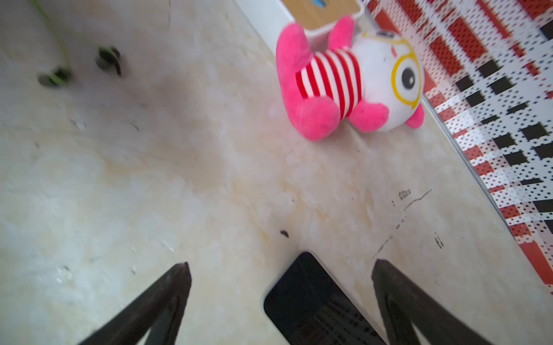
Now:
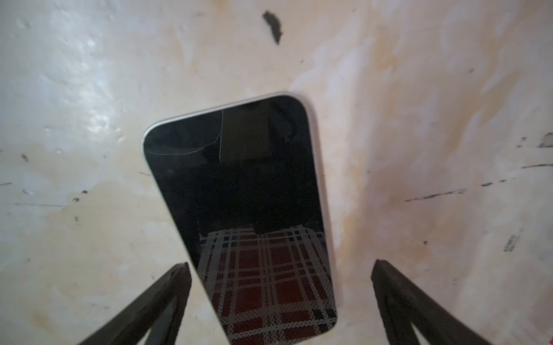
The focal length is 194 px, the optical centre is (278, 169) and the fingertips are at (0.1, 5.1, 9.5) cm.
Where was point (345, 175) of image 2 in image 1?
[339, 265]
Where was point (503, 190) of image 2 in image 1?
[407, 224]
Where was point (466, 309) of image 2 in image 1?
[462, 295]
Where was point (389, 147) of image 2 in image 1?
[347, 241]
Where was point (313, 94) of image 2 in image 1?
[308, 245]
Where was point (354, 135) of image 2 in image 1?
[331, 247]
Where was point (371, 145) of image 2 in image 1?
[340, 246]
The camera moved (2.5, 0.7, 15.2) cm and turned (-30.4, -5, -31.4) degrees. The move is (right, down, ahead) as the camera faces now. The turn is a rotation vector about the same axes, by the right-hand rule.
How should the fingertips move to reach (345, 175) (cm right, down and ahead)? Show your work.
In image 1: (339, 265)
Lens distortion: small, but non-square pixels can throw off triangulation
Depth by eye ~ 11.3 cm
Right of the camera = (x - centre x) * depth / focal length = (345 - 278) * 11.3 / 194 = 3.9 cm
Down from the camera = (y - centre y) * depth / focal length = (175 - 169) * 11.3 / 194 = 0.3 cm
From the fingertips = (right, down, depth) - fingertips = (3.9, 0.3, 11.3) - (0.1, 5.1, 9.5) = (3.8, -4.8, 1.8) cm
If I closed now, would that point be between the fingertips? no
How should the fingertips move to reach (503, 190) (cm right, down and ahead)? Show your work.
In image 1: (407, 224)
Lens distortion: small
Corrected for the turn = (407, 224) rotated by (30.4, 5, 31.4) degrees = (399, 186)
Disparity in x = 399 - 503 = -104 px
Pixels from centre = 399 - 278 = 121 px
Depth = (focal length * move right - pixels from centre * move ahead) / disparity = (194 * 2.5 - 121 * 15.2) / (-104) = (485 - 1839.2) / (-104) = -1354.2 / (-104) = 13.0 cm
Right of the camera = (x - centre x) * depth / focal length = (503 - 278) * 13.0 / 194 = 15.1 cm
Down from the camera = (y - centre y) * depth / focal length = (190 - 169) * 13.0 / 194 = 1.4 cm
From the fingertips = (right, down, depth) - fingertips = (15.1, 1.4, 13.0) - (0.1, 5.1, 9.5) = (15.0, -3.7, 3.5) cm
If I closed now, would that point be between the fingertips? no
